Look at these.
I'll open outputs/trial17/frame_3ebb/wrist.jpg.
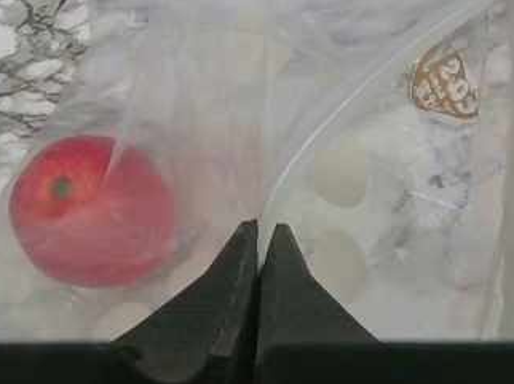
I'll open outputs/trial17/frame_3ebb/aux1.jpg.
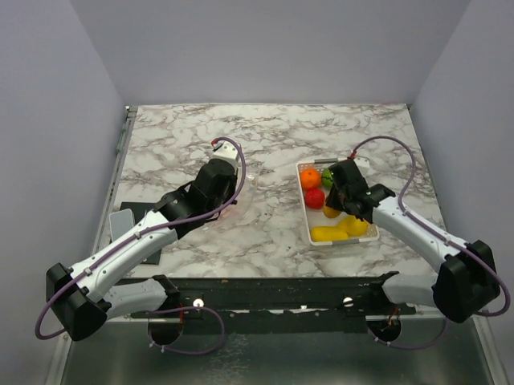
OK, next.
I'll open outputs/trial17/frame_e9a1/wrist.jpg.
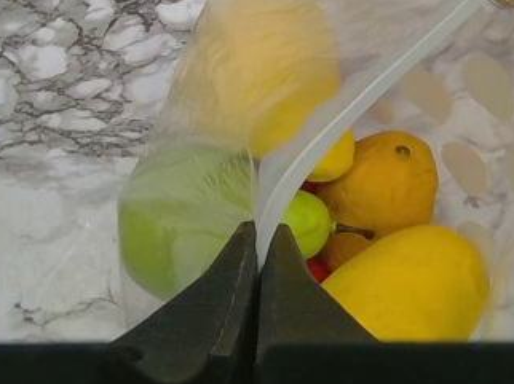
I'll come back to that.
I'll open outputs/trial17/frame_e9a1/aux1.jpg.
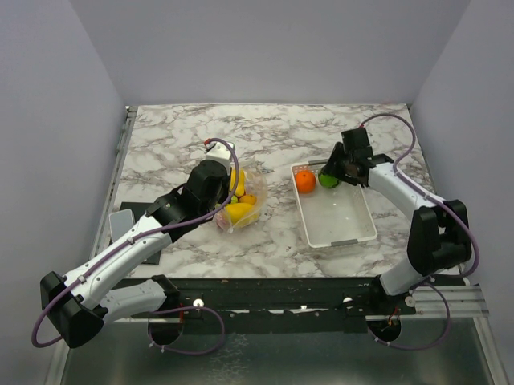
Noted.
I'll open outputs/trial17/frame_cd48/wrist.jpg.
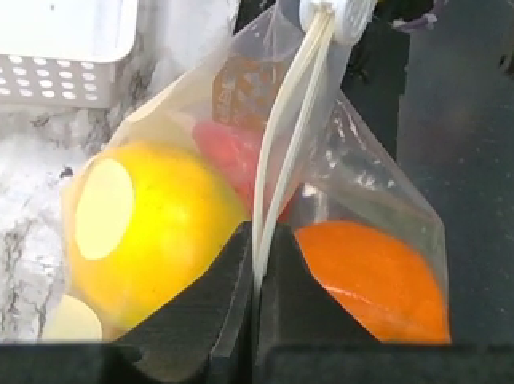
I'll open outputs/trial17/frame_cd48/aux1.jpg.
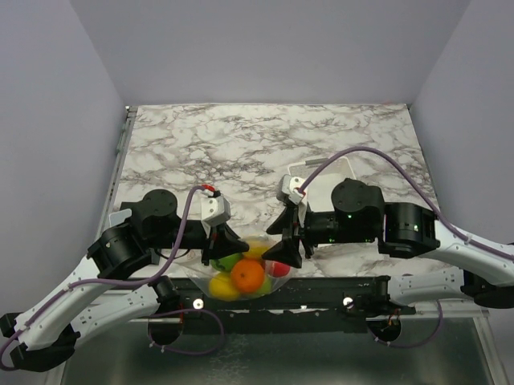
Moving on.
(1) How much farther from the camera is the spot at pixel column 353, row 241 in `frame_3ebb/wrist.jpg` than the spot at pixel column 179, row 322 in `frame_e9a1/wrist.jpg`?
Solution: 26.1 cm
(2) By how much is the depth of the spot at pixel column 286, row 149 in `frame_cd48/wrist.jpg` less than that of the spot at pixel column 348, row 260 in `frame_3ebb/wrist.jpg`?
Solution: 22.2 cm
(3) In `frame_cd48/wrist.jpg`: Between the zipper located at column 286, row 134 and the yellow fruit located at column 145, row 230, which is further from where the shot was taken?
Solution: the yellow fruit
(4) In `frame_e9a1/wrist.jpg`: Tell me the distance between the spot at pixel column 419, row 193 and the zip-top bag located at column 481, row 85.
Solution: 12.2 cm
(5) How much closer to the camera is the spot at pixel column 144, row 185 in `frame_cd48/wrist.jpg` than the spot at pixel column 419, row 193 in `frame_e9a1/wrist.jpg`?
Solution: 10.9 cm
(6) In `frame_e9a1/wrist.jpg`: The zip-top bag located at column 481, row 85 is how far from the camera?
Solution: 36.5 cm
